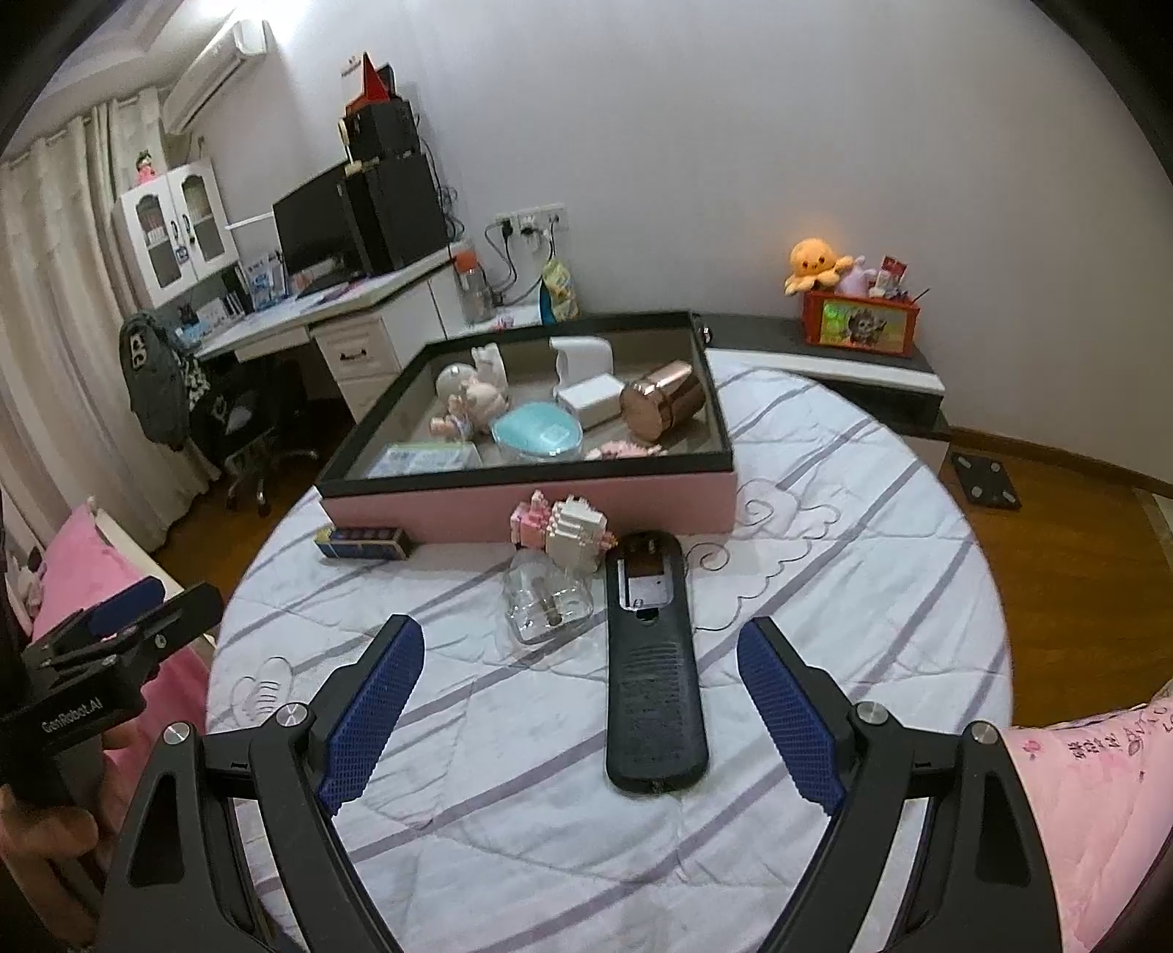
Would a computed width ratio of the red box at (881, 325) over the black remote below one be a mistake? yes
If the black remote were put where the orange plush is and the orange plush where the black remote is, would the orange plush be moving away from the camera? no
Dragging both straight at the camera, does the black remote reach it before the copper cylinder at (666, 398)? yes
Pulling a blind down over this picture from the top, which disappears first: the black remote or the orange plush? the orange plush
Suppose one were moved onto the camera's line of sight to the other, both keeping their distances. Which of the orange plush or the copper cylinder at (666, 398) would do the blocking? the copper cylinder
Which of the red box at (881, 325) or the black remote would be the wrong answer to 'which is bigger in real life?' the black remote
